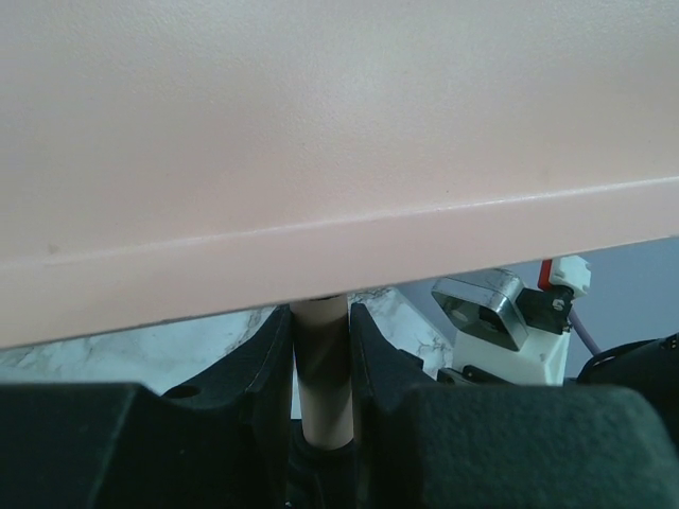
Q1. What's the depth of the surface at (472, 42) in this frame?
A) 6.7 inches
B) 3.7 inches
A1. B

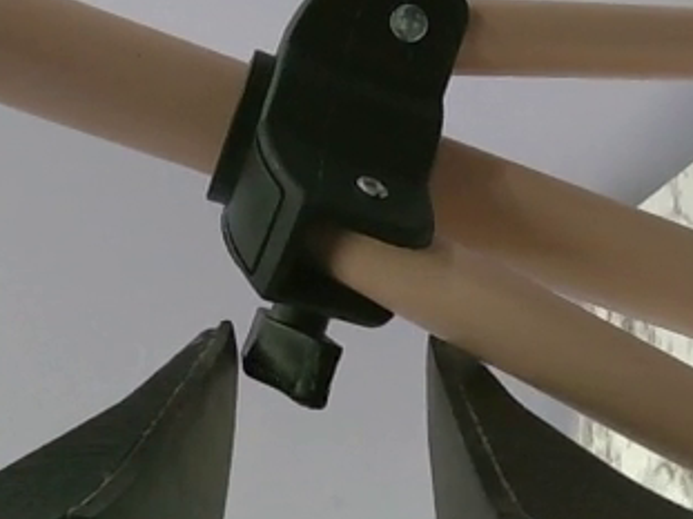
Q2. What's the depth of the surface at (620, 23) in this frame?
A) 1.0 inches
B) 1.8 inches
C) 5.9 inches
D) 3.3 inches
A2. C

